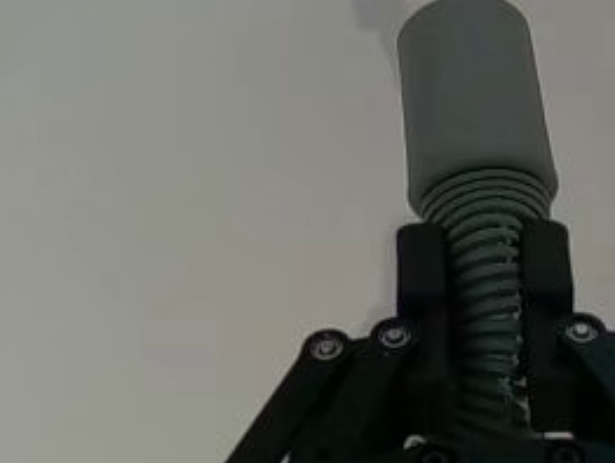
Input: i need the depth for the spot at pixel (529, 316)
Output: 15.4 centimetres.
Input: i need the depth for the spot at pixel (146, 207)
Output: 30.6 centimetres.
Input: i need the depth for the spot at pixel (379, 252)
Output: 30.7 centimetres.
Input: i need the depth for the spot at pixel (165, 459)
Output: 26.6 centimetres.
